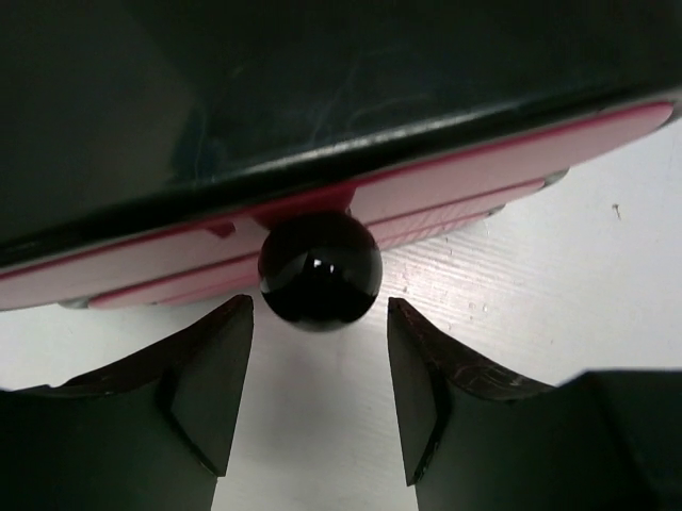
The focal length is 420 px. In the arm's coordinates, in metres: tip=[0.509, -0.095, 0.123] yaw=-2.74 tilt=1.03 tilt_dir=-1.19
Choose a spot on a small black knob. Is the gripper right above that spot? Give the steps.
Small black knob: at (321, 258)
Going straight down, the gripper lands at: (318, 306)
Offset right in the picture ≈ 0.001 m
Offset up in the picture ≈ 0.008 m
Picture right, in the arm's axes = (cos(yaw), sin(yaw)) = (cos(-2.74), sin(-2.74)) = (-0.920, -0.391)
Picture up, in the arm's axes = (-sin(yaw), cos(yaw)) = (0.391, -0.920)
Move = offset right × picture right + offset up × picture up = 0.001 × (-0.920, -0.391) + 0.008 × (0.391, -0.920) = (0.002, -0.008) m
Target = tip + move = (0.509, -0.095) + (0.002, -0.008) = (0.511, -0.103) m
Length of the move = √(0.002² + (-0.008)²) = 0.008 m
Lined up (within 0.02 m)? 0.008 < 0.02, so yes
